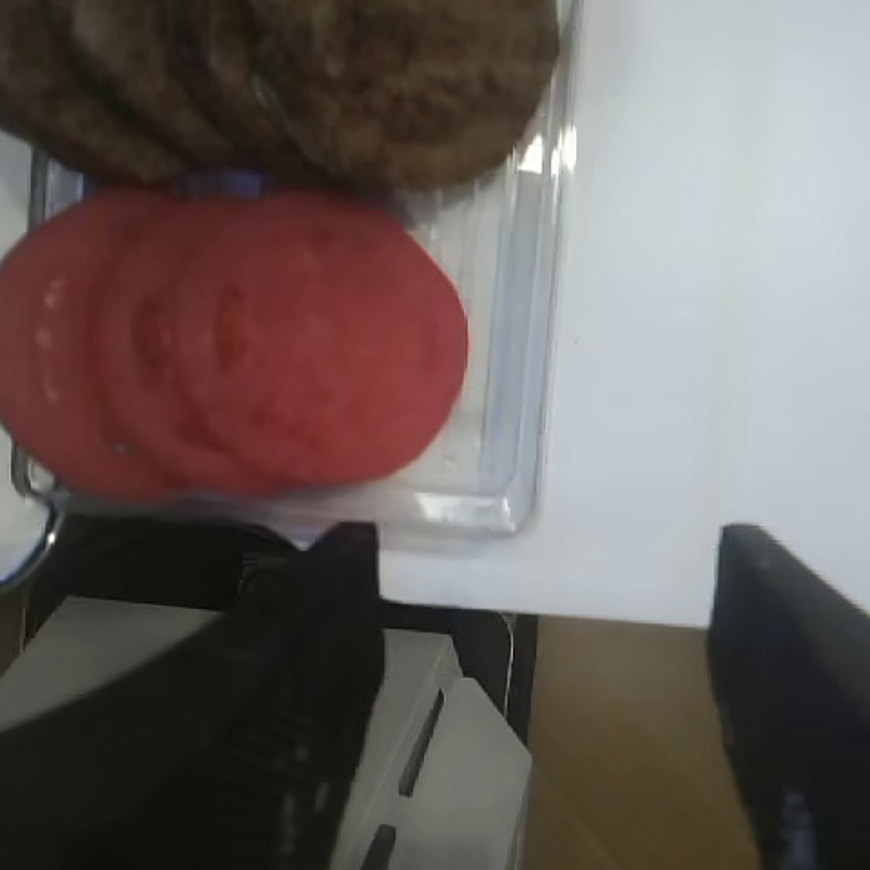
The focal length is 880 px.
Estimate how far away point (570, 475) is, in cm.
27.7
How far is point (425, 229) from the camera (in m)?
0.269
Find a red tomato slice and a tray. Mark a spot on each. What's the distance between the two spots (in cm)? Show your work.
Red tomato slice: at (323, 330), depth ≈ 24.0 cm
Tray: at (488, 231), depth ≈ 27.2 cm
Offset in the image plane ≈ 5.4 cm
Depth offset = 27.2 - 24.0 = 3.2 cm
Total distance = √(offset in the image plane² + depth offset²) = √(5.4² + 3.2²) = 6.3 cm
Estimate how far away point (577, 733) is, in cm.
102.4
